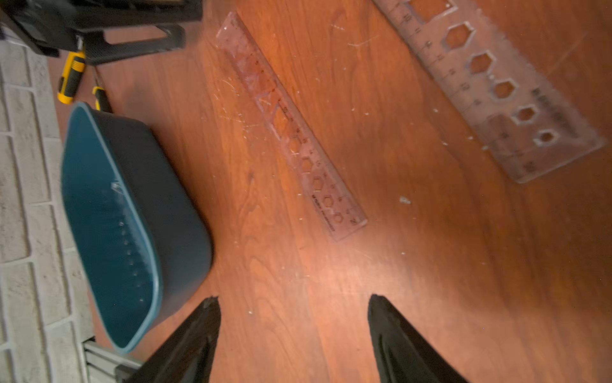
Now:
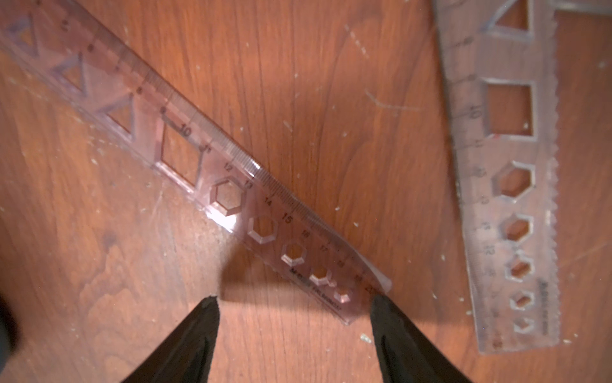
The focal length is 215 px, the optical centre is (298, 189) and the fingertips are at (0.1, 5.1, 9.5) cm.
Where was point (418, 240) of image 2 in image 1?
[411, 106]
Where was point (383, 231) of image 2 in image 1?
[385, 111]
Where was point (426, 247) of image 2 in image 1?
[419, 108]
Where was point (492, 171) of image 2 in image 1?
[438, 39]
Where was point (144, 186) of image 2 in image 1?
[263, 140]
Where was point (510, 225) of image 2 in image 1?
[471, 63]
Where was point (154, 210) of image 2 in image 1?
[267, 151]
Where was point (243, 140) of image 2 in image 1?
[299, 97]
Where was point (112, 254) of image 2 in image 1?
[252, 185]
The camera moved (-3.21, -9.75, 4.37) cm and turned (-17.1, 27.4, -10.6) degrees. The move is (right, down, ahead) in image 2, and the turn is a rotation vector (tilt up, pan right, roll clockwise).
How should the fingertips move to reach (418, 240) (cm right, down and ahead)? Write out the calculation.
Same point in image 1: (411, 106)
Lens distortion: small
Without the rotation = (411, 106) rotated by (17.1, -27.4, 10.6) degrees = (326, 54)
Shift in y = 54 - 240 = -186 px
Pixels from centre = 54 - 189 = -135 px
Depth = (focal length * move down - pixels from centre * move ahead) / shift = (215 * (-9.75) - (-135) * 4.37) / (-186) = (-2096.25 - (-589.95)) / (-186) = -1506.3 / (-186) = 8.1 cm
Right of the camera = (x - centre x) * depth / focal length = (418 - 298) * 8.1 / 215 = 4.5 cm
Down from the camera = (y - centre y) * depth / focal length = (240 - 189) * 8.1 / 215 = 1.9 cm
From the fingertips = (right, down, depth) - fingertips = (4.5, 1.9, 8.1) - (0.1, 5.1, 9.5) = (4.4, -3.2, -1.4) cm
Between the fingers? no
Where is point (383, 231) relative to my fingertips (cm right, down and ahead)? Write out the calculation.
Same point in image 1: (385, 111)
Lens distortion: small
Without the rotation = (385, 111) rotated by (17.1, -27.4, 10.6) degrees = (302, 48)
Shift in y = 48 - 231 = -183 px
Pixels from centre = 48 - 189 = -141 px
Depth = (focal length * move down - pixels from centre * move ahead) / shift = (215 * (-9.75) - (-141) * 4.37) / (-183) = (-2096.25 - (-616.17)) / (-183) = -1480.08 / (-183) = 8.1 cm
Right of the camera = (x - centre x) * depth / focal length = (383 - 298) * 8.1 / 215 = 3.2 cm
Down from the camera = (y - centre y) * depth / focal length = (231 - 189) * 8.1 / 215 = 1.6 cm
From the fingertips = (right, down, depth) - fingertips = (3.2, 1.6, 8.1) - (0.1, 5.1, 9.5) = (3.1, -3.5, -1.4) cm
Between the fingers? no
